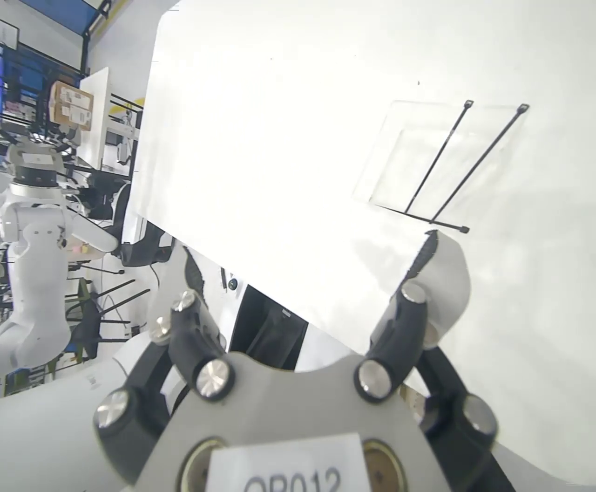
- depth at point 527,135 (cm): 16.9
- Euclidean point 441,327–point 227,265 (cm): 34.9
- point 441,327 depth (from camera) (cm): 7.3
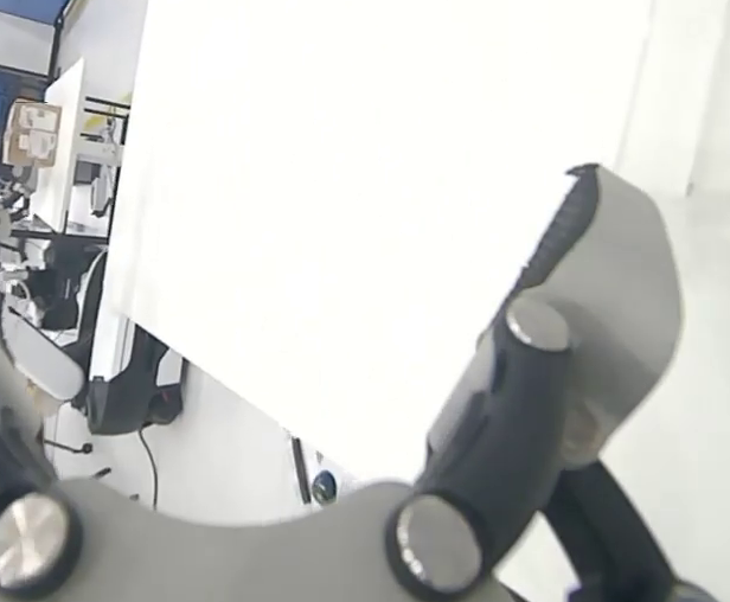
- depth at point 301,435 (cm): 39.6
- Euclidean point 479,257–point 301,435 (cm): 18.5
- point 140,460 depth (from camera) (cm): 252.7
